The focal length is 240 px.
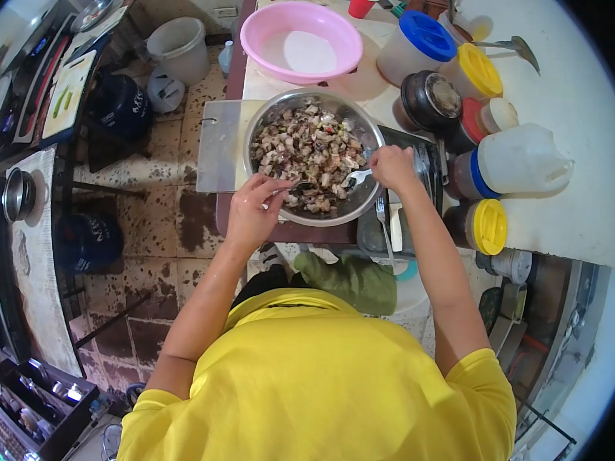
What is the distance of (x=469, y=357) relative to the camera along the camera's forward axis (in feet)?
0.643

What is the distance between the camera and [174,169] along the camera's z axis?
1136 millimetres

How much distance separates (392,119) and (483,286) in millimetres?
1762

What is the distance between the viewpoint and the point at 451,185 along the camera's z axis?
1.898 feet

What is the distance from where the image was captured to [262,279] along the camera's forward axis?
45.26 inches

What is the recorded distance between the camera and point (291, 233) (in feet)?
1.793

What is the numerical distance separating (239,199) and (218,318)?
172 millimetres

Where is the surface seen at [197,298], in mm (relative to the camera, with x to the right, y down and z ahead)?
(-155, 98, 302)

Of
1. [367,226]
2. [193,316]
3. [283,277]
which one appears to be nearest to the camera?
[193,316]

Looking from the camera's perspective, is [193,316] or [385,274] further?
[385,274]

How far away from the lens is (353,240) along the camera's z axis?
579 millimetres

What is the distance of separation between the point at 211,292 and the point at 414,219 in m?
0.324

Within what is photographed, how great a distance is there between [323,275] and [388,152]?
287mm

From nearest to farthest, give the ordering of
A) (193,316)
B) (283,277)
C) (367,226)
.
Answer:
(193,316) → (367,226) → (283,277)

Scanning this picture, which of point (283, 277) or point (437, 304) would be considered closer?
point (437, 304)

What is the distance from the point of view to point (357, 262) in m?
0.660

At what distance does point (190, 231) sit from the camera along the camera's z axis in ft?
3.905

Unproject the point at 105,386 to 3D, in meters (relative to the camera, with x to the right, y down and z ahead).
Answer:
(-1.628, 1.292, 1.069)

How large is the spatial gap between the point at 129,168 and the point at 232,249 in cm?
130.2

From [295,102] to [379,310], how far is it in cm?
51.0

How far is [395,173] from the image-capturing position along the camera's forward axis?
1.189 feet

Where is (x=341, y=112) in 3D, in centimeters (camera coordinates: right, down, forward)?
(8.9, -28.5, 52.2)
